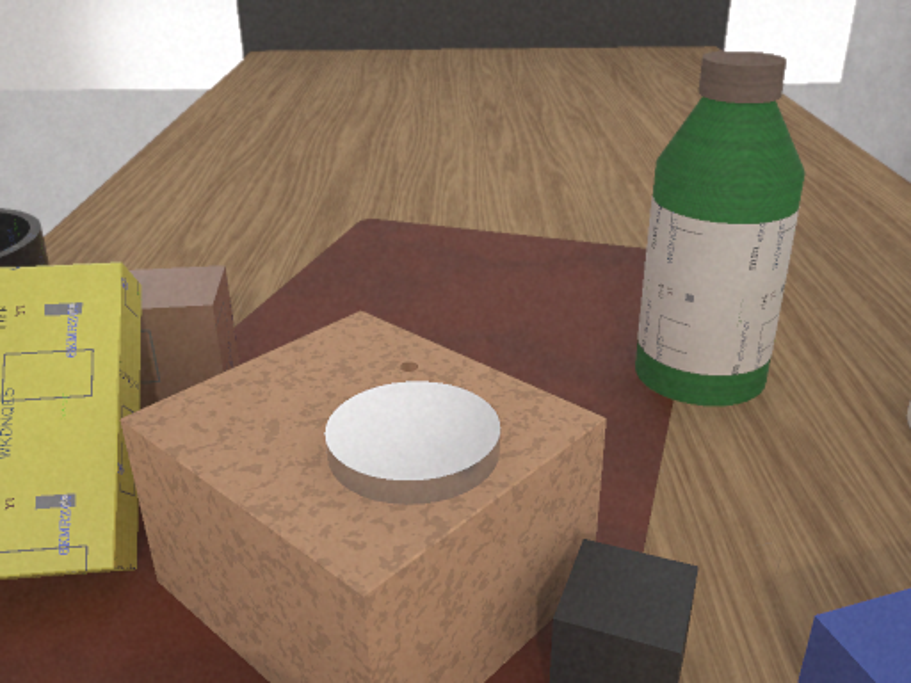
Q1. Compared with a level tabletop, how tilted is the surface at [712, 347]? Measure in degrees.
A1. 90

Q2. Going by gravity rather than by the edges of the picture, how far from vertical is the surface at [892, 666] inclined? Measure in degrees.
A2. 90

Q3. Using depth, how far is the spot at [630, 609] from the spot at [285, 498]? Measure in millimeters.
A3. 91

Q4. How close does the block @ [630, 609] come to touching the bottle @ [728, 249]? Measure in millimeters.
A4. 132

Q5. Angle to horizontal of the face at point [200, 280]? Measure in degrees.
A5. 0

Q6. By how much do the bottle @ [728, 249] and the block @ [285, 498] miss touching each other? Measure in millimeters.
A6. 110

